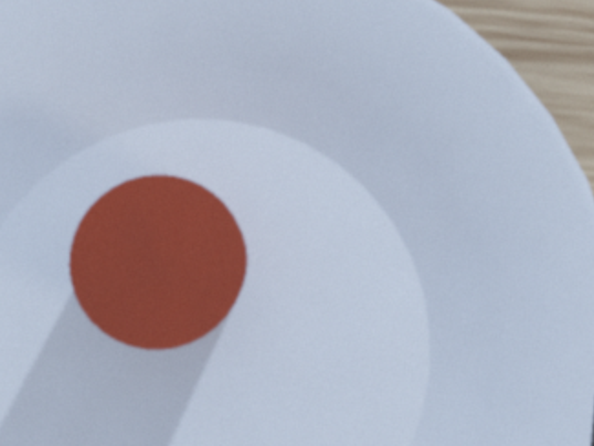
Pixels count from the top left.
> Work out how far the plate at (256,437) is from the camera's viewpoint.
21.8 centimetres
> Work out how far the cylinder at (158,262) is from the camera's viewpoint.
18.5 centimetres
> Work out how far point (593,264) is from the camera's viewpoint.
20.6 centimetres
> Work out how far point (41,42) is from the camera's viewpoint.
20.8 centimetres
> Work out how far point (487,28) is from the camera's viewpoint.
22.9 centimetres
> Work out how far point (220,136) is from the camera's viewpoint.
22.0 centimetres
